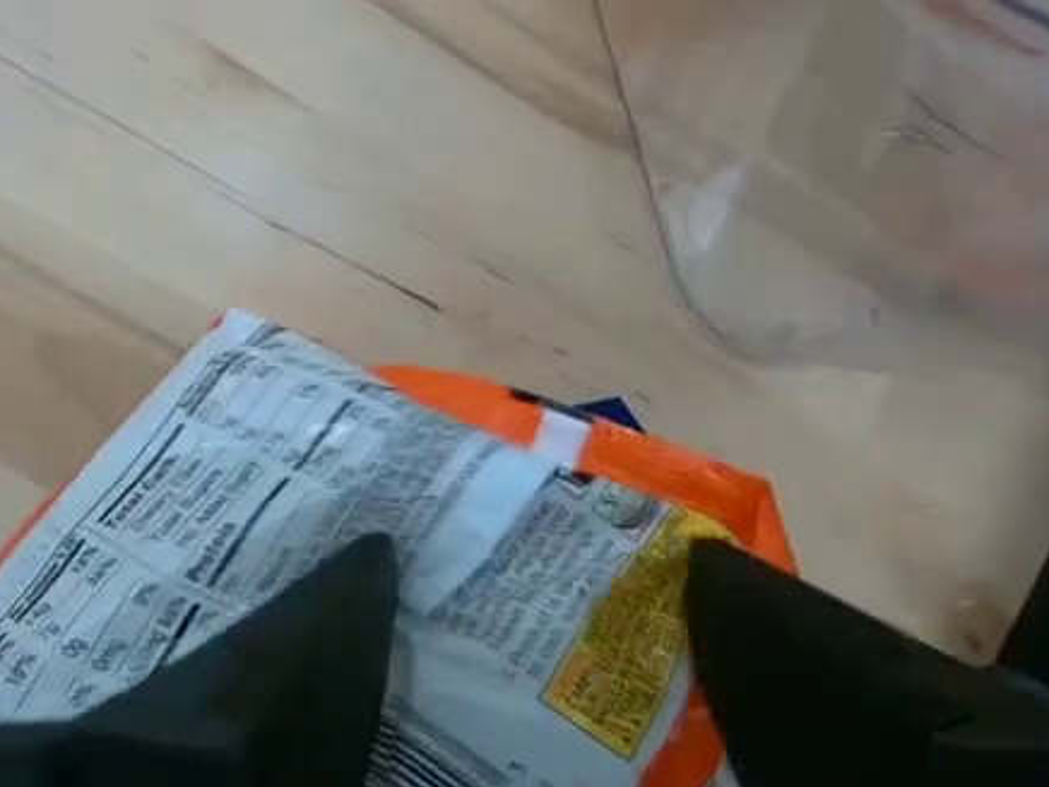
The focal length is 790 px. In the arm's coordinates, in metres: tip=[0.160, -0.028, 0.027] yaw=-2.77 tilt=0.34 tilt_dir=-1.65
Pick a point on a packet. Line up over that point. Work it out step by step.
Packet: at (407, 504)
Going straight down, the gripper lands at: (546, 572)
Gap right in the picture ≈ -0.020 m
Gap up in the picture ≈ 0.012 m
Picture right, in the arm's axes = (cos(yaw), sin(yaw)) = (cos(-2.77), sin(-2.77)) = (-0.932, -0.363)
Picture up, in the arm's axes = (-sin(yaw), cos(yaw)) = (0.363, -0.932)
Move = gap right · picture right + gap up · picture up = -0.020 · (-0.932, -0.363) + 0.012 · (0.363, -0.932) = (0.023, -0.004) m
Target = tip + move = (0.160, -0.028) + (0.023, -0.004) = (0.183, -0.032) m
Distance to move = √(0.023² + (-0.004)²) = 0.023 m
Lined up already (within 0.02 m)? 0.023 ≥ 0.02, so no
